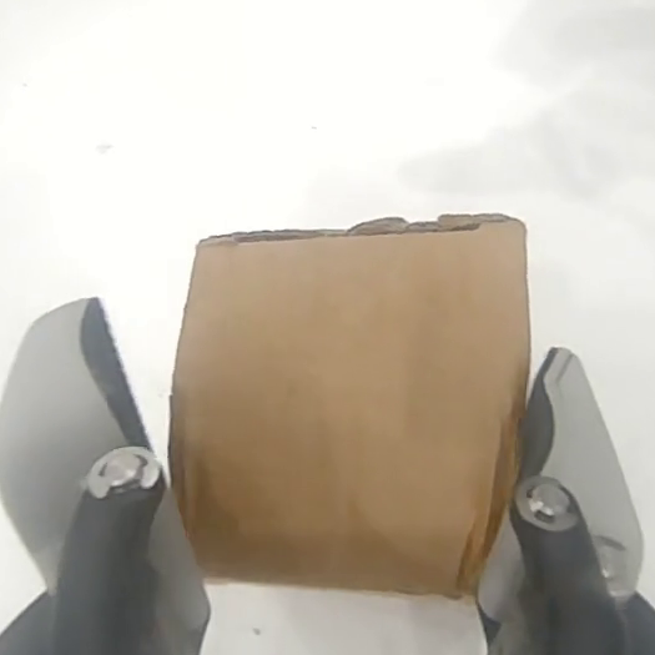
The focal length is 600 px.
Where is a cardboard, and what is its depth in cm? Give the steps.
Position in the image: (347, 373)
Edges: (173, 383), (522, 410)
Size in pixels = √((522 − 173)² + (410 − 383)²) = 350 px
Physical size ≈ 6.8 cm
Depth = focal length × physical size ÷ size in pixels = 600 × 6.8 ÷ 350 = 11.7 cm
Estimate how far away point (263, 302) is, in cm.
12.1
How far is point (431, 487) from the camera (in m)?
0.110
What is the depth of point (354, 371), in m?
0.116
